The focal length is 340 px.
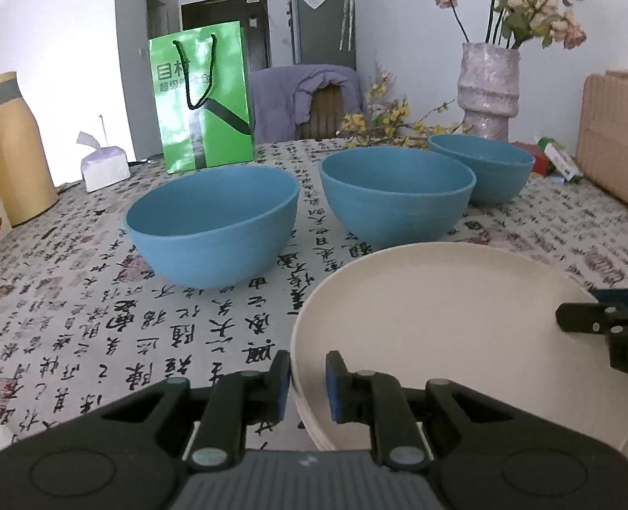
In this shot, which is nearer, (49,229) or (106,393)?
(106,393)

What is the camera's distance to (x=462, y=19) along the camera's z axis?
3.753 ft

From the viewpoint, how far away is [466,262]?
23.5 cm

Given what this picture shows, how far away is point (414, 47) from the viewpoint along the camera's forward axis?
1.682m

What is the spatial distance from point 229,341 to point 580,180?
74.5 centimetres

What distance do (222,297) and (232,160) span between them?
16.86 inches

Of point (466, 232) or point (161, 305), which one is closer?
point (161, 305)

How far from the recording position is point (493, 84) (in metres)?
0.560

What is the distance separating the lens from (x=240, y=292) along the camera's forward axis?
0.282 m

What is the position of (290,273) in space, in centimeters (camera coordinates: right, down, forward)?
(-2.1, 1.6, 30.5)

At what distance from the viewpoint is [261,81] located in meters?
1.197

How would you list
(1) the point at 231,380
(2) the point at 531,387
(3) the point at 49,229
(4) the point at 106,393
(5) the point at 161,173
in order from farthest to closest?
(5) the point at 161,173 → (3) the point at 49,229 → (4) the point at 106,393 → (2) the point at 531,387 → (1) the point at 231,380

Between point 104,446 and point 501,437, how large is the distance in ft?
0.276

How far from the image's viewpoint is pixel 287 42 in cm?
422.1

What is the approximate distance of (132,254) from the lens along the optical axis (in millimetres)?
354

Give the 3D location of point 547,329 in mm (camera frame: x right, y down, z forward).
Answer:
(160, 48, 187)

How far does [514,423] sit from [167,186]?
0.342 m

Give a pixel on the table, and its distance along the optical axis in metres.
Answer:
[86,316], 0.257 metres
